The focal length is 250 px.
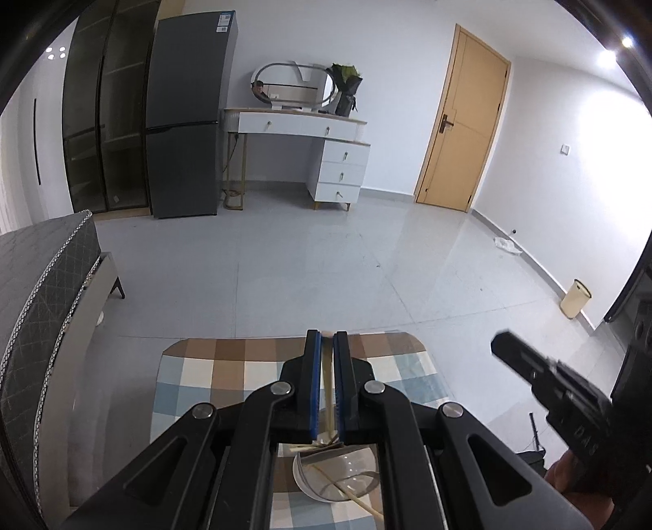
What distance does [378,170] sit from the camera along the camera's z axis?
221.5 centimetres

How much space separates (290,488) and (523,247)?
291.6 cm

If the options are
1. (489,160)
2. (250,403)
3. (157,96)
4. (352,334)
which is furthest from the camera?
(489,160)

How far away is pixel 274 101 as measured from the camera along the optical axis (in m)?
1.54

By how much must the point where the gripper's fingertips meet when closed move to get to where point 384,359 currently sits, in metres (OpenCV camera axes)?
(0.129, 0.139, 0.379)

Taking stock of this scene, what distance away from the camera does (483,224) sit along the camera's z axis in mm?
2588

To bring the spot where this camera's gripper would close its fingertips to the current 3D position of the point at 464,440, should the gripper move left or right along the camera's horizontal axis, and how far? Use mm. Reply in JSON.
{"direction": "right", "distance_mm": 39}

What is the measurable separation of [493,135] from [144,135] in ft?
11.04

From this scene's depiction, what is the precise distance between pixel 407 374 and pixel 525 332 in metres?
1.29

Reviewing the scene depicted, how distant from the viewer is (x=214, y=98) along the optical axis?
1061mm

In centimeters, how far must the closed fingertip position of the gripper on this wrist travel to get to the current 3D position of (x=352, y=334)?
43.4

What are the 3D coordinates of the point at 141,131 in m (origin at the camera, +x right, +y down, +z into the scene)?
(-1.157, -0.925, 1.060)

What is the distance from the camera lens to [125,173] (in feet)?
4.00

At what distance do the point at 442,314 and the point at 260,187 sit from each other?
5.717 feet

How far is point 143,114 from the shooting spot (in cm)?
97.6

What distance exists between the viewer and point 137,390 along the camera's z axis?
2.007 ft

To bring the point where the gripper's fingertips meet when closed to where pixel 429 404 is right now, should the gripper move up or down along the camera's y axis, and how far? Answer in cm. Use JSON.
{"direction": "down", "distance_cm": 22.1}

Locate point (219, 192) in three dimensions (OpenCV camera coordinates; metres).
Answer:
(-0.743, -0.600, 1.582)

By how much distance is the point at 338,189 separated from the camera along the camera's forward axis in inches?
69.25

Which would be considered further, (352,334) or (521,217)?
(521,217)

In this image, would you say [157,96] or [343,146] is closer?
[157,96]

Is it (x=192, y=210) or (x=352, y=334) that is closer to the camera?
(x=352, y=334)

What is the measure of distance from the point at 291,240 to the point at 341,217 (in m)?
0.54

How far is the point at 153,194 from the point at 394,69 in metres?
2.14

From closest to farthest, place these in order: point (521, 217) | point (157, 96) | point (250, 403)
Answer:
point (250, 403) → point (157, 96) → point (521, 217)

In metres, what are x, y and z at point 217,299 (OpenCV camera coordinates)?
(-0.465, 0.094, 1.020)

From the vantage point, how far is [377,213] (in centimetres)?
207.3
